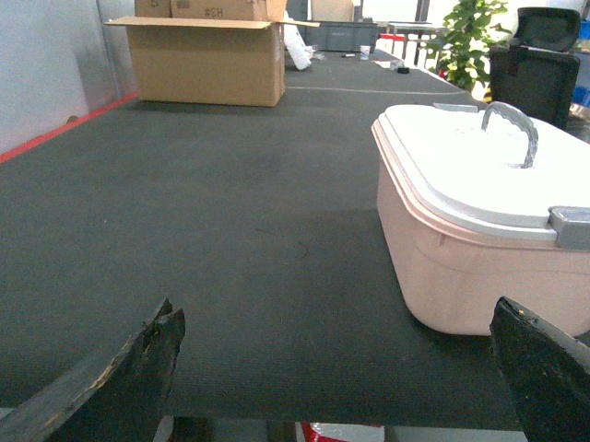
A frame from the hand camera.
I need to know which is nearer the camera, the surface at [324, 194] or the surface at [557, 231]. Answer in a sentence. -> The surface at [557, 231] is in front.
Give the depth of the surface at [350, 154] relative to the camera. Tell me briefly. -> Estimated at 0.84 meters.
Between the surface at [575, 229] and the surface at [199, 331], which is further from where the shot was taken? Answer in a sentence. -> The surface at [199, 331] is further away.
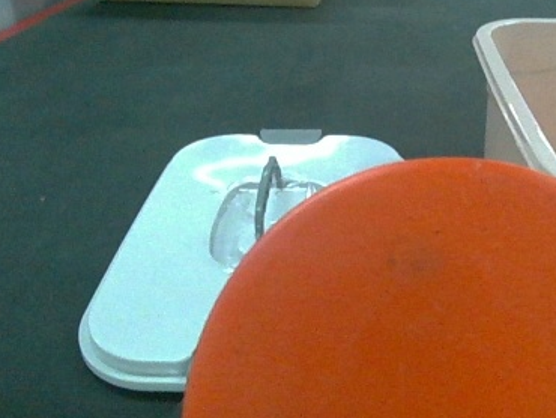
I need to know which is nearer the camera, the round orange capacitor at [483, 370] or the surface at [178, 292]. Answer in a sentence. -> The round orange capacitor at [483, 370] is in front.
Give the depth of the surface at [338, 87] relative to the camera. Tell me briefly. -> Estimated at 0.82 meters.
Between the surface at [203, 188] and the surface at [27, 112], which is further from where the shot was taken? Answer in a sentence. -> The surface at [27, 112] is further away.
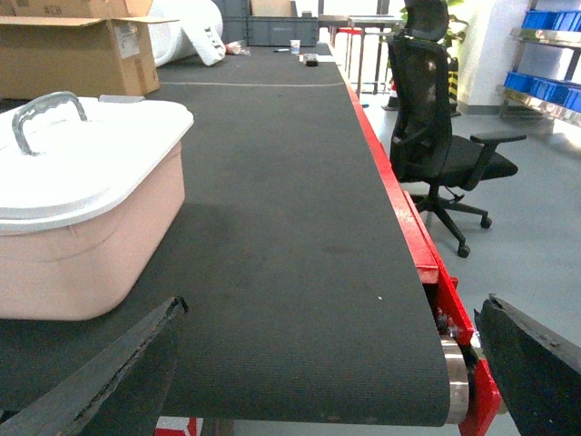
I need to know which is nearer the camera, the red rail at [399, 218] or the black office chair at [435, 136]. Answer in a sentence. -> The red rail is in front.
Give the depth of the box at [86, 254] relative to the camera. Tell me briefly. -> Estimated at 0.32 meters.
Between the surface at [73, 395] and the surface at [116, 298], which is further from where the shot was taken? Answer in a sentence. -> The surface at [116, 298] is further away.
